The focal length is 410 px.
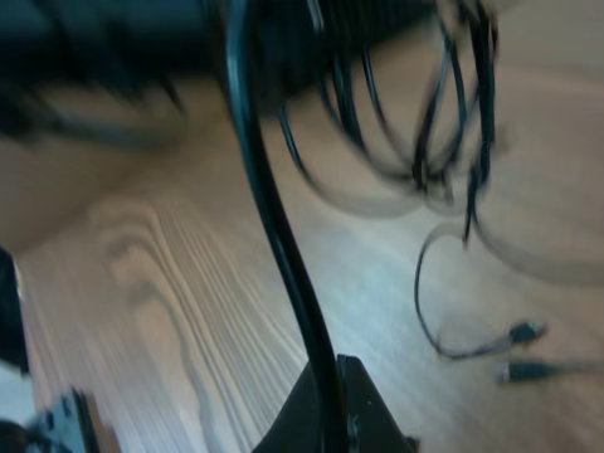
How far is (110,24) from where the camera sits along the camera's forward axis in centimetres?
16.1

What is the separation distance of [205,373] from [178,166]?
1.440ft

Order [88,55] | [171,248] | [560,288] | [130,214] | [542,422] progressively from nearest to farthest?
1. [88,55]
2. [542,422]
3. [560,288]
4. [171,248]
5. [130,214]

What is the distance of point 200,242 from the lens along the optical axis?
23.46 inches

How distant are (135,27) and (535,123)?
1.643ft

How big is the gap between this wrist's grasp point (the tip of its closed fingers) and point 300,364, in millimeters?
329

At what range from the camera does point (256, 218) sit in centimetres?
58.4

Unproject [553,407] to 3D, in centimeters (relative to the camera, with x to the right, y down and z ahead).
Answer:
(19.3, 13.9, 29.7)

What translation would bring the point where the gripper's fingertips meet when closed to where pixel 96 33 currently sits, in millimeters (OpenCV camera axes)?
(-87, -109, 69)

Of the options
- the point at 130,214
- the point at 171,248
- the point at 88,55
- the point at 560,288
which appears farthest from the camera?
the point at 130,214

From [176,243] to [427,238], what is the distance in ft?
1.19

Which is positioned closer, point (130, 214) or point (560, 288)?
point (560, 288)

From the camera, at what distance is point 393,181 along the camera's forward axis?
529 mm

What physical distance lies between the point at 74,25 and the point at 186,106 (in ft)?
2.21

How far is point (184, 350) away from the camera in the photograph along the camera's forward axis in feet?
1.56

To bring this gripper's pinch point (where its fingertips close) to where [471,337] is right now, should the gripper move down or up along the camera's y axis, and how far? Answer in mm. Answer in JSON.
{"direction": "down", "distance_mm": 66}

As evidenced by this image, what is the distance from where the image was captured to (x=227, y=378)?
43.0 cm

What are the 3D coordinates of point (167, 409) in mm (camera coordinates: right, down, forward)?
(-137, 189, 433)

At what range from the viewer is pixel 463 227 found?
0.44 m

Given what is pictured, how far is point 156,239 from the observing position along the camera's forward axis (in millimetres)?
641

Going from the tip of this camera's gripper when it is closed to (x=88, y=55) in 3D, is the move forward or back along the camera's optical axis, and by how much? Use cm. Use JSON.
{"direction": "forward", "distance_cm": 7.4}

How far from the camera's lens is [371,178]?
550mm

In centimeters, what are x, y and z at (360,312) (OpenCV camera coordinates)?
(6.1, 8.9, 41.8)

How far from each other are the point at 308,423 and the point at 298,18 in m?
0.15

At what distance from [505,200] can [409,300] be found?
0.16 m

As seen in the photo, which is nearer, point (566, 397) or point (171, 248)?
point (566, 397)

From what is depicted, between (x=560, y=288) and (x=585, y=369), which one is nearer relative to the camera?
(x=585, y=369)
